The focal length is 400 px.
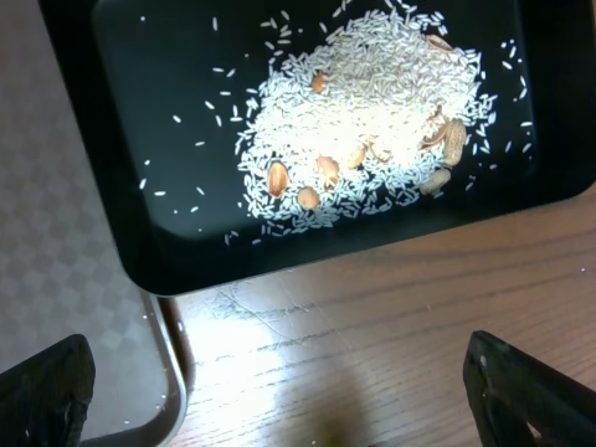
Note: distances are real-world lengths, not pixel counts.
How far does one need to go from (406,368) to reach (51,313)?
24.4cm

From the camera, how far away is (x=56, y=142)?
237 millimetres

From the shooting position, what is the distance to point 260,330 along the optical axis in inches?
10.68

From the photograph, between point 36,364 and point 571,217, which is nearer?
point 36,364

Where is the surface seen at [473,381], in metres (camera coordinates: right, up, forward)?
(0.040, -0.036, 0.095)

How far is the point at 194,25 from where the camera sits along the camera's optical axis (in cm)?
23.3

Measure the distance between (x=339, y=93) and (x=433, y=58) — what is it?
60 millimetres

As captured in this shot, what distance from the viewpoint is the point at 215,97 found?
0.241m

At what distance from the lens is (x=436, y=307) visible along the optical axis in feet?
0.917

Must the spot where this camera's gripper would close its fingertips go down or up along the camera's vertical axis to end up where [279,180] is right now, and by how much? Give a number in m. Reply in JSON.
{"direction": "up", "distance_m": 0.061}

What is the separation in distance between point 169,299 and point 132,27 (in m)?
0.170

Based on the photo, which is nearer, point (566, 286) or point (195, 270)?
point (195, 270)

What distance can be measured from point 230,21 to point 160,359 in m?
0.220

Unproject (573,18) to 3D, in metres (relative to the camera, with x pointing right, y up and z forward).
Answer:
(0.147, 0.110, 0.224)

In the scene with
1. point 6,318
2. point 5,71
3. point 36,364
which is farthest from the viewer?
point 6,318

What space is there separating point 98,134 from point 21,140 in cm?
6.0

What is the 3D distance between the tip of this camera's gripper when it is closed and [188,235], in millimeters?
174

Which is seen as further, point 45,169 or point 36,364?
point 45,169

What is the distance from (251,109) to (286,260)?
93 millimetres

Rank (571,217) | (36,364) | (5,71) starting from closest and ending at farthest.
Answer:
1. (36,364)
2. (5,71)
3. (571,217)

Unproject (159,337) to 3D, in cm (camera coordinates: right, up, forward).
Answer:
(-9.2, -7.6, 26.2)

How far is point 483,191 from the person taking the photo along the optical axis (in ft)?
0.867

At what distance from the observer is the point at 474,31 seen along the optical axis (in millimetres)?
247

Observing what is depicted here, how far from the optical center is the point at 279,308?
27.0 centimetres

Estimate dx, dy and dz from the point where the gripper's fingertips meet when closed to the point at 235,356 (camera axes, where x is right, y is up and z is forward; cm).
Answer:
(-3.6, -5.7, 17.8)

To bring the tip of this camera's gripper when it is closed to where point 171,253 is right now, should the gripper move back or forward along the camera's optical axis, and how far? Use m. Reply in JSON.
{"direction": "forward", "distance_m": 0.160}

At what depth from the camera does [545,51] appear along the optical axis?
0.242m
